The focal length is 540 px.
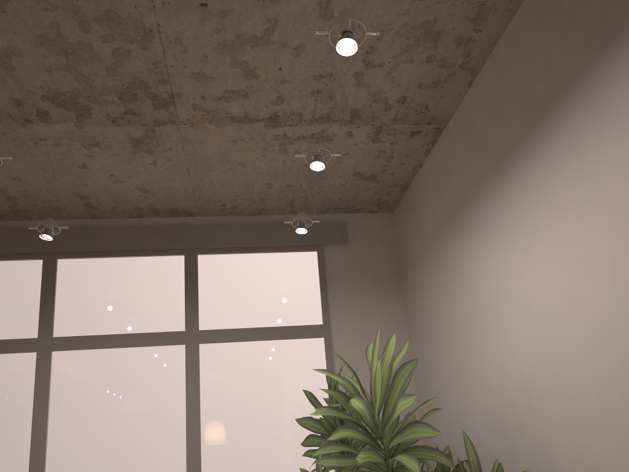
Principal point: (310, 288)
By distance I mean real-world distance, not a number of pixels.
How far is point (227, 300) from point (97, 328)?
94cm

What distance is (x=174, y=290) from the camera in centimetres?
404

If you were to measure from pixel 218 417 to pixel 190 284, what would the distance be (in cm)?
100

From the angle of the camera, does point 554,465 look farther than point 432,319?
No

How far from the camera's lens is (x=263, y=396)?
12.8ft

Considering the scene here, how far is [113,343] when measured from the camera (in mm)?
3870

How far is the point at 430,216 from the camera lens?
11.7 ft

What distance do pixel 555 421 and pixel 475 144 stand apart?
146 centimetres

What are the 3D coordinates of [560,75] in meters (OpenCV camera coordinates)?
(0.97, -0.83, 2.10)

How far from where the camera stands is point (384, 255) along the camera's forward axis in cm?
431

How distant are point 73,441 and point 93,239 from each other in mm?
1448

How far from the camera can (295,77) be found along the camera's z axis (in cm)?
271

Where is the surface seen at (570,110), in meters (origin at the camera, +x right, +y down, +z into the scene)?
(0.98, -0.67, 2.04)

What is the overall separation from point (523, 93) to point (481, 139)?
44 cm

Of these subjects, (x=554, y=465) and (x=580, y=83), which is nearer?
(x=580, y=83)

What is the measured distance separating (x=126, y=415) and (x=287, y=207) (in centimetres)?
191

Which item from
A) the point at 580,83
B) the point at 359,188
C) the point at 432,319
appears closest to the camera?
the point at 580,83

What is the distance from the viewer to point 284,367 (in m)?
3.97

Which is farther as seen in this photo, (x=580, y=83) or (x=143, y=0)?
(x=143, y=0)

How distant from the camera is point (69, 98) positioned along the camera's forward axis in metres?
2.75

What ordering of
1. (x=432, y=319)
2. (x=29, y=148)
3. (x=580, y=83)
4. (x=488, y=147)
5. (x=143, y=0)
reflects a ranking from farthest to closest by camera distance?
1. (x=432, y=319)
2. (x=29, y=148)
3. (x=488, y=147)
4. (x=143, y=0)
5. (x=580, y=83)

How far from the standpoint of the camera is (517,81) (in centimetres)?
242

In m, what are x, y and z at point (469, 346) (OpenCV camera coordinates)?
(0.89, 0.32, 3.04)
